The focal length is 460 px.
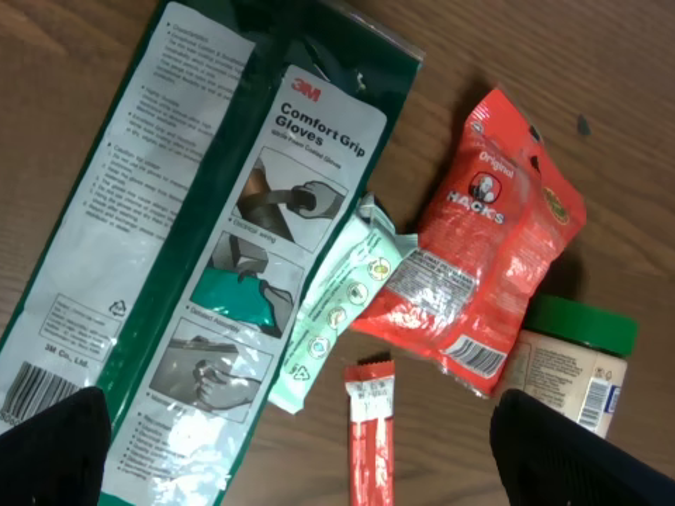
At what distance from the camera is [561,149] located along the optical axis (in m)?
0.337

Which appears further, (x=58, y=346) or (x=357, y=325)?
(x=357, y=325)

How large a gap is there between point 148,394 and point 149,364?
0.048 feet

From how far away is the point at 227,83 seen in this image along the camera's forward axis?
22.8 cm

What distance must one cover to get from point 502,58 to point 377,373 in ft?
0.730

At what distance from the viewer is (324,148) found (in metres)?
0.237

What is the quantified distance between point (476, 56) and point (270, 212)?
180mm

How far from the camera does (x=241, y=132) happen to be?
22.8 centimetres

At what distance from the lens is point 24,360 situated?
0.211 meters

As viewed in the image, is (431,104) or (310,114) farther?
(431,104)

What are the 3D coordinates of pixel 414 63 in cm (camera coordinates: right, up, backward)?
(4.3, 10.7, -26.2)

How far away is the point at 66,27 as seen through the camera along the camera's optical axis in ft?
0.706

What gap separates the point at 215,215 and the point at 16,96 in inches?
4.50

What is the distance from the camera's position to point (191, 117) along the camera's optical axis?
22.6 centimetres

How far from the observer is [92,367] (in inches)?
8.51

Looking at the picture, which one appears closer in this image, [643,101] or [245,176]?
[245,176]

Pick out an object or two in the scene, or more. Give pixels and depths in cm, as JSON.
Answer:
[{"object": "green glove pack", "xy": [196, 239], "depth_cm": 22.3}, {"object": "red stick sachet", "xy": [369, 436], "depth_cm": 29.3}, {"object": "red bag", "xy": [484, 246], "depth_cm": 27.1}, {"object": "green-lidded jar", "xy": [575, 359], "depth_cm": 27.7}, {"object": "pale sachet", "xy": [336, 316], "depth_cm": 25.6}]

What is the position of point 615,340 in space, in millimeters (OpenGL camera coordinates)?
(164, -52, -285)
